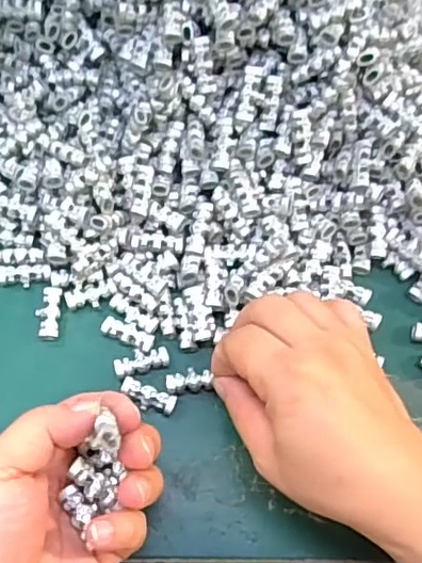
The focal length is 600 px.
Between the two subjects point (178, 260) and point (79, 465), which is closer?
point (79, 465)

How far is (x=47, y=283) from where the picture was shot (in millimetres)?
339

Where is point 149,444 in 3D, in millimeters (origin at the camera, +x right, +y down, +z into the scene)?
(-27, 72, 259)

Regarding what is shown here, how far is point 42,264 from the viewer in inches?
13.37

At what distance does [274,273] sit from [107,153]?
12.4 cm

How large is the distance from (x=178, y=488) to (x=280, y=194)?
0.589ft

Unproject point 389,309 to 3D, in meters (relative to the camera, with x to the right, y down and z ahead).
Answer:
(0.104, 0.017, 0.361)

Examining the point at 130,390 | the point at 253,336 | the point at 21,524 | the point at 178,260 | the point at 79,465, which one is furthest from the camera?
the point at 178,260

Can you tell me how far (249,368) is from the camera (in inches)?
10.57

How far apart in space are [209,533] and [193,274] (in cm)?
13.8

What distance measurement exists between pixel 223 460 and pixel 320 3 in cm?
26.1

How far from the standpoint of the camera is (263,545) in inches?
11.50

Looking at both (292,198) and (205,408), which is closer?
(205,408)

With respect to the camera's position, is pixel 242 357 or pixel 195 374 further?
pixel 195 374

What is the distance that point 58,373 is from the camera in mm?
322

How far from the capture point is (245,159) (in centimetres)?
36.8

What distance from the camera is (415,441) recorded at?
26.3cm

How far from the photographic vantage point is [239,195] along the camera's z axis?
0.354m

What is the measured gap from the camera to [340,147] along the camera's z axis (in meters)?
0.373

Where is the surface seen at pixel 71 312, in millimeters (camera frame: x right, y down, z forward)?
(-79, 18, 335)

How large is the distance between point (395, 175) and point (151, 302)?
0.534ft

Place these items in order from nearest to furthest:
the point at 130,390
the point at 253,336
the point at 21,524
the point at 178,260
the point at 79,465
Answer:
the point at 21,524 < the point at 79,465 < the point at 253,336 < the point at 130,390 < the point at 178,260

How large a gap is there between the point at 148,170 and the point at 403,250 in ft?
0.513
